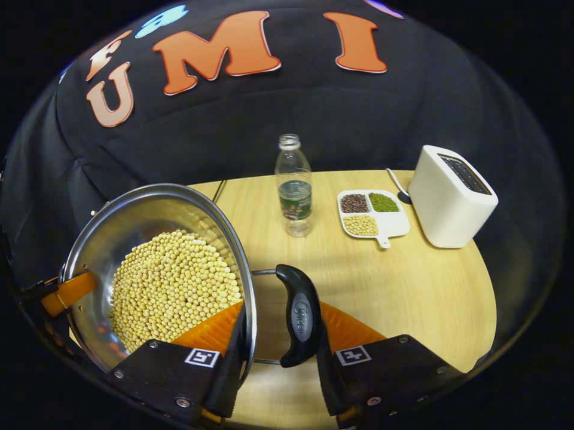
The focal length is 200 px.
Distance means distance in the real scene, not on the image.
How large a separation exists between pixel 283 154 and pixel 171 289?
0.851 ft

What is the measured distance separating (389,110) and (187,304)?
0.709 meters

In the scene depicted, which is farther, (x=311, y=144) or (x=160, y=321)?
(x=311, y=144)

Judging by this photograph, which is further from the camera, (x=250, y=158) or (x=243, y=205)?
(x=250, y=158)

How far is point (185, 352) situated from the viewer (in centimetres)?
5.6

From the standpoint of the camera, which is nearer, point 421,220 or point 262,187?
point 421,220

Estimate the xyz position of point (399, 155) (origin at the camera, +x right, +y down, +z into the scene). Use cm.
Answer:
(41.0, -24.6, 58.2)

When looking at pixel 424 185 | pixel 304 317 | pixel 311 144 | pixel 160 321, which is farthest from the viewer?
pixel 311 144

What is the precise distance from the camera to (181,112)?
1.515ft

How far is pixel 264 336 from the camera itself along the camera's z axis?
248 mm

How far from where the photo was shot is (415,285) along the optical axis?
10.70 inches

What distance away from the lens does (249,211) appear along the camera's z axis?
48.8 centimetres

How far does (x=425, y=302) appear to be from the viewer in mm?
239

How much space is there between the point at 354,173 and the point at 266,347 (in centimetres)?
57.3

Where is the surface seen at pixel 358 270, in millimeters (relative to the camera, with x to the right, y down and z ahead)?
(133, 115, 322)

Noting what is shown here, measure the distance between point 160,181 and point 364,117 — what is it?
83.5 cm

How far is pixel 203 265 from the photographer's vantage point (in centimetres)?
18.7

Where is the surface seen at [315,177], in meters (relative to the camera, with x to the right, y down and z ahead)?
(0.089, -0.131, 0.580)

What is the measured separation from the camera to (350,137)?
1.810 ft

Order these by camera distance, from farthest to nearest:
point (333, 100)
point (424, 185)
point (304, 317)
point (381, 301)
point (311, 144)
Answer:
point (311, 144), point (333, 100), point (424, 185), point (381, 301), point (304, 317)

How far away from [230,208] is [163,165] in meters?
0.412

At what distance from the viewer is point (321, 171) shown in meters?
0.658

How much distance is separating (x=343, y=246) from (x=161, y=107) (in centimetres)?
70.6
